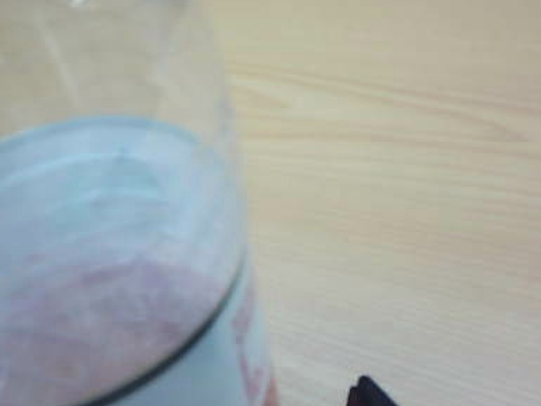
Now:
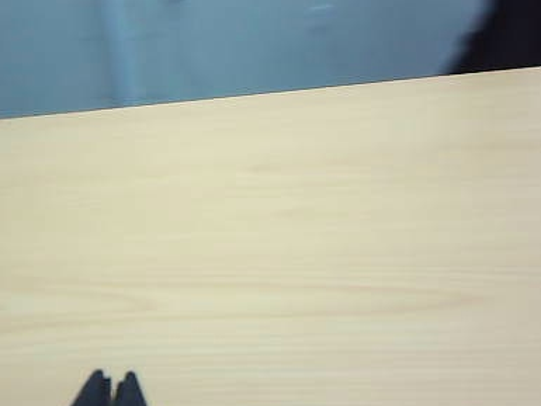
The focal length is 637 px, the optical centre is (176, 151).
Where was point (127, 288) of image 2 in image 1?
[457, 107]
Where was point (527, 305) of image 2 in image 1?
out of view
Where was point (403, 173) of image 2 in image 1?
out of view
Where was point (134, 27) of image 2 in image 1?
out of view
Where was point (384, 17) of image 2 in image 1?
out of view
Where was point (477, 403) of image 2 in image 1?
out of view
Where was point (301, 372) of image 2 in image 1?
out of view
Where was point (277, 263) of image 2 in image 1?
out of view
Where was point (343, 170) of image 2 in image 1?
out of view
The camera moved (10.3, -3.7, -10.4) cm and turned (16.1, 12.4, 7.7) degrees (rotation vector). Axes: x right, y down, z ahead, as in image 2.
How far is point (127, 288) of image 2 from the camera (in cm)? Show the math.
Match in image 1: (457, 107)
Lens distortion: small
Without the rotation = (457, 107) rotated by (-16.1, -12.4, -7.7) degrees = (311, 258)
Parallax in x = 311 - 127 = 184 px
Pixels from centre = 311 - 176 = 135 px
Depth = (focal length * move right - pixels from centre * move ahead) / parallax = (637 * 10.3 - 135 * (-10.4)) / 184 = (6561.1 - (-1404)) / 184 = 7965.1 / 184 = 43.3 cm
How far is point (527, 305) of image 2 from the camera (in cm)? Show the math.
Match in image 1: out of view, so can't triangulate
Estimated depth ≈ 35.7 cm
